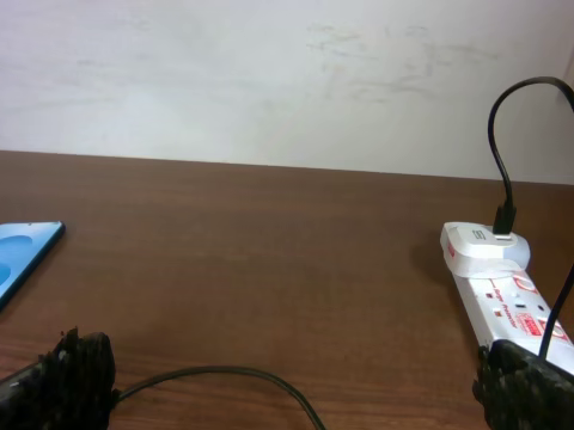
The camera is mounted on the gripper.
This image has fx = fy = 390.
Input: what depth is the spot at (462, 97) at
(Unit: cm) Number only.
Output: 54.9
Input: Please compare the spot at (532, 345) and the spot at (322, 223) and say which is nearer to the camera.
Output: spot at (532, 345)
Input: Length of the straight line joining the spot at (553, 115) and the spot at (427, 281) in cm? Number only.
Output: 36.5
